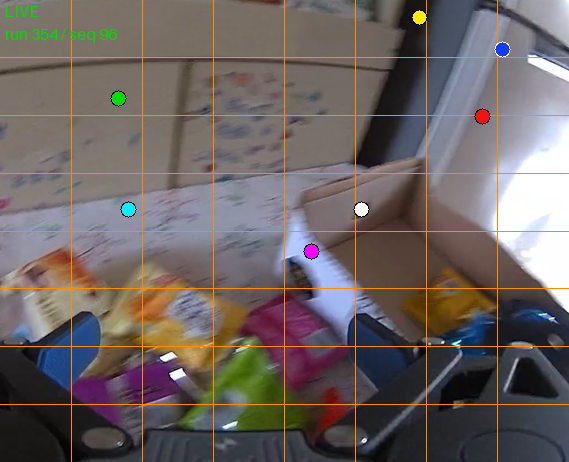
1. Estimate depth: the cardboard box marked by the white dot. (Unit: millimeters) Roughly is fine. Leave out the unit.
402
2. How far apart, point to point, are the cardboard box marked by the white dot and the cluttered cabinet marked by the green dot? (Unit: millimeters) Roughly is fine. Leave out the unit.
255
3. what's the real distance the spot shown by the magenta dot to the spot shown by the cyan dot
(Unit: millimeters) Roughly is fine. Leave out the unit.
201
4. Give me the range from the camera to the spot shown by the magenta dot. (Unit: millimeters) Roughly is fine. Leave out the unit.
324
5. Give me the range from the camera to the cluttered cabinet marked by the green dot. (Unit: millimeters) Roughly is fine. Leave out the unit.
337
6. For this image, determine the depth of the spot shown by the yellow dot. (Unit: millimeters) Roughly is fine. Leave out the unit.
508
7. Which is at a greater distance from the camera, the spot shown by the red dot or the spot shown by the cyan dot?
spot shown by the red dot
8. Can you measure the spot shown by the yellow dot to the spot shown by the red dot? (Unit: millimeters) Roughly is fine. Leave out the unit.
165
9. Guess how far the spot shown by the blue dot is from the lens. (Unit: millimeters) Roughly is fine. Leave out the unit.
421
